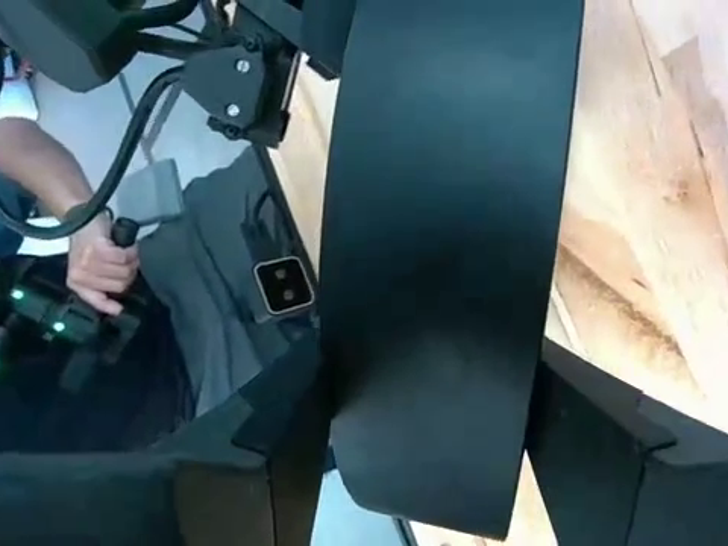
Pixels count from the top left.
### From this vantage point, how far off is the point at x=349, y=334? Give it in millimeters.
85 millimeters

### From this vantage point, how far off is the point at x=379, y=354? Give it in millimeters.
84 millimeters

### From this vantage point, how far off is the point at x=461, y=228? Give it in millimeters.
74 millimeters

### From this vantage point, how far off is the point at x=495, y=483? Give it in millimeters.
89 millimeters

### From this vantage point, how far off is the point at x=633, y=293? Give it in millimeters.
242 millimeters

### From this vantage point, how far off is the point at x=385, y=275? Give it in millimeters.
79 millimeters

